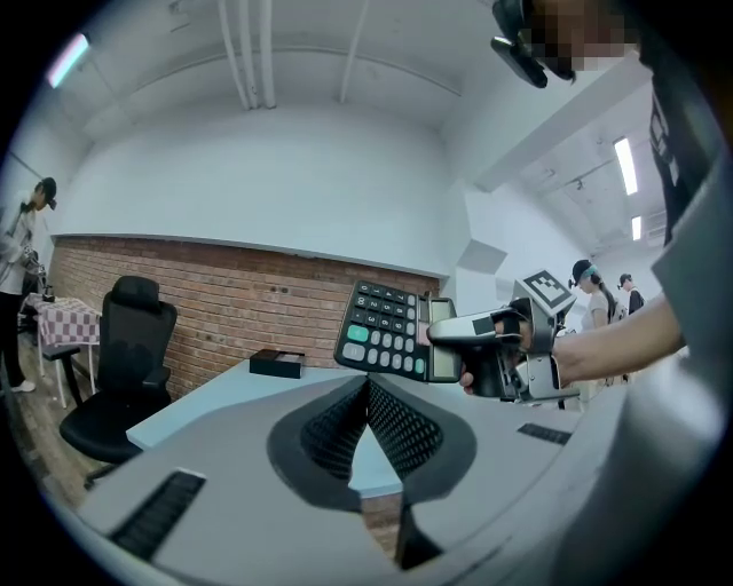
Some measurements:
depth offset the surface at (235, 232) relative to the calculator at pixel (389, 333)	607 mm
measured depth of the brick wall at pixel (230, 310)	865 mm
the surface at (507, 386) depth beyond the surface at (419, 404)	86 mm
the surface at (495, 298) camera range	1115 mm
